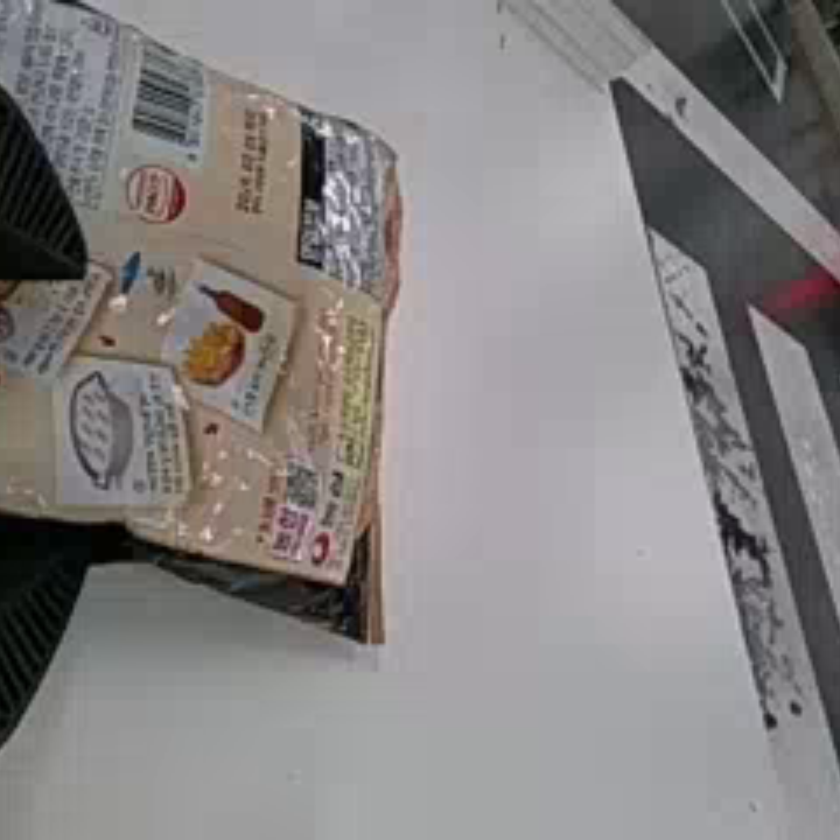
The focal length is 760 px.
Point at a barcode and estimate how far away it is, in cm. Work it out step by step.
Location: (173, 78)
Edges: (137, 91), (199, 100)
Apparent size = √((199 − 137)² + (100 − 91)²) = 63 px
Actual size ≈ 1.6 cm
Depth = focal length × actual size ÷ apparent size = 760 × 1.6 ÷ 63 = 19.3 cm
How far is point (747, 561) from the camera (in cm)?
220.5
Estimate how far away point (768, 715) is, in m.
1.963
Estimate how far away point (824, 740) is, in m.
2.120
